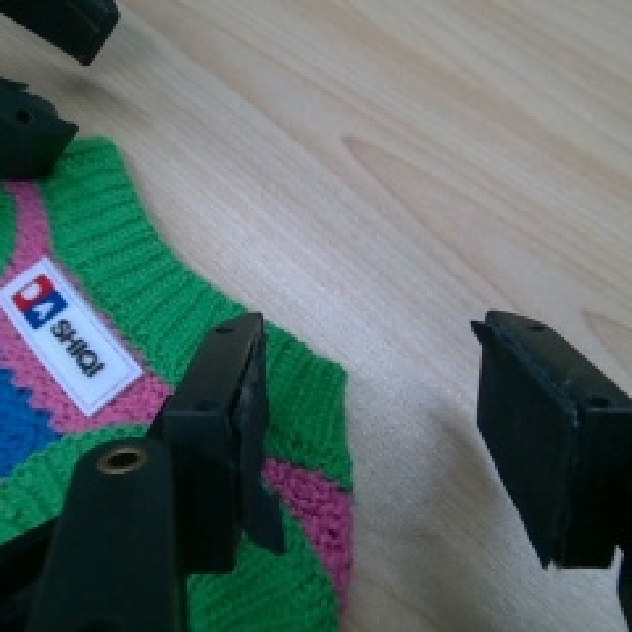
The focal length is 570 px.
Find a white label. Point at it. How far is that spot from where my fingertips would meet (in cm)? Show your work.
Where the fingertips would meet: at (370, 349), depth ≈ 11.2 cm
White label: at (82, 356), depth ≈ 10.5 cm
Ahead = object depth - fingertip depth = 10.5 - 11.2 = -0.7 cm
Right of the fingertips ≈ -5.3 cm
Down from the fingertips ≈ 0.1 cm
Straight-line distance = √(ahead² + right² + down²) = √((-0.7)² + (-5.3)² + 0.1²) = 5.3 cm
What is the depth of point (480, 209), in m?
0.145
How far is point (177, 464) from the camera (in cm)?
6.5
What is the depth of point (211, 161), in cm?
15.5
